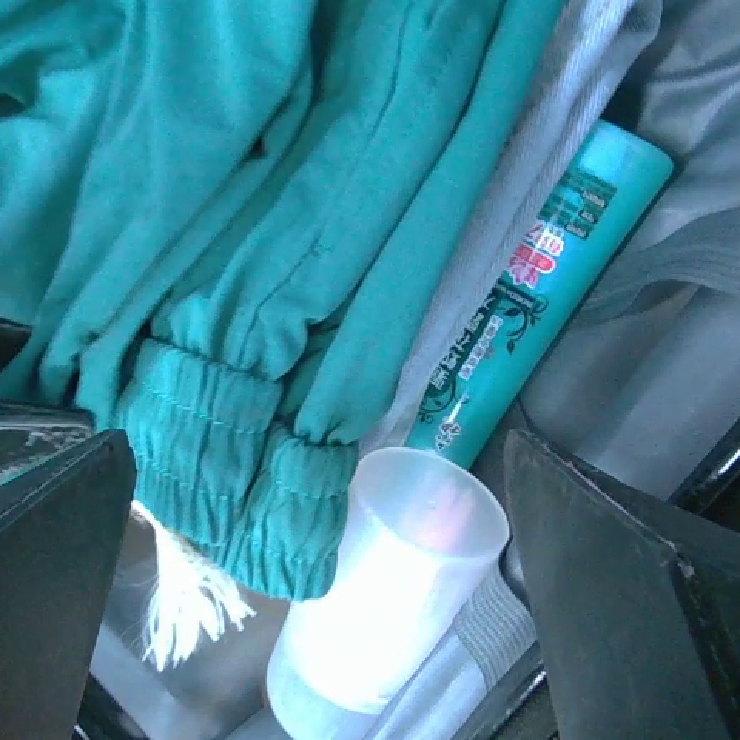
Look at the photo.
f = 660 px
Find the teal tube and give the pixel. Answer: (535, 293)
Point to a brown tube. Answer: Not in the image
